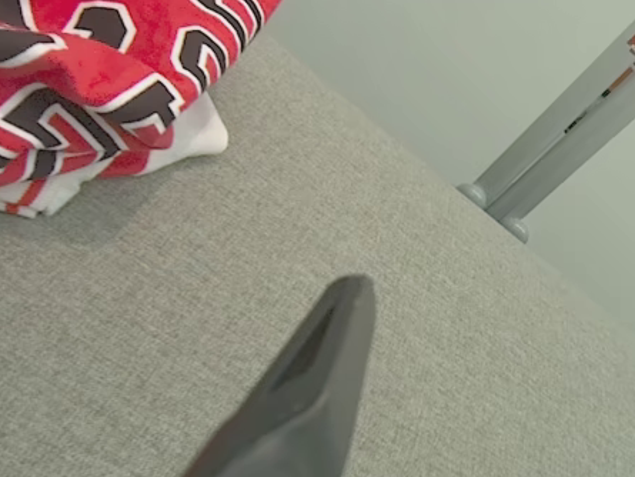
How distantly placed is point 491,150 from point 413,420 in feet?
1.716

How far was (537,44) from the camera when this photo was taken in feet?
2.202

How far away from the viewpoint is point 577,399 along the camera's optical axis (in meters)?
0.347

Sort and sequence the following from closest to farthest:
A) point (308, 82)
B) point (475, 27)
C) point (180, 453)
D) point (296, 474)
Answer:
point (296, 474) → point (180, 453) → point (308, 82) → point (475, 27)

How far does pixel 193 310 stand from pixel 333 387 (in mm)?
172

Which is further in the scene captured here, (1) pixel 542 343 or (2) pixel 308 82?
(2) pixel 308 82

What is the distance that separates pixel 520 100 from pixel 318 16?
21.9 centimetres

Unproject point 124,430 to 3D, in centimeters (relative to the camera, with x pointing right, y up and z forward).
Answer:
(-5.3, -5.5, 21.4)

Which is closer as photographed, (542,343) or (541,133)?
(542,343)

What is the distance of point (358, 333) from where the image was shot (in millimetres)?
98

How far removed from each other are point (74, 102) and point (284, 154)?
14.5cm

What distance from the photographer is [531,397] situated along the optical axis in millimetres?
323

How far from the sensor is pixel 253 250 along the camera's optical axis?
28.8cm

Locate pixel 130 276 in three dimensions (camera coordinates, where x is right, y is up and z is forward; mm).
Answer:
(-59, -13, 249)

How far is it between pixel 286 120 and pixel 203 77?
0.468 feet

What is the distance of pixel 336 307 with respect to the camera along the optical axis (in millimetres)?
99

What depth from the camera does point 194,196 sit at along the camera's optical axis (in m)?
0.291

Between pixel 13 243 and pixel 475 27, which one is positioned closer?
pixel 13 243

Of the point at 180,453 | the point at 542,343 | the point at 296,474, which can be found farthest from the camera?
the point at 542,343

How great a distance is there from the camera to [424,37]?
701mm

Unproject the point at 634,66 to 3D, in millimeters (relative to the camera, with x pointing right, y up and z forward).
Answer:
(314, 176, 654)

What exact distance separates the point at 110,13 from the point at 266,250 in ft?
0.329

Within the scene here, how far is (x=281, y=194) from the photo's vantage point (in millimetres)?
322
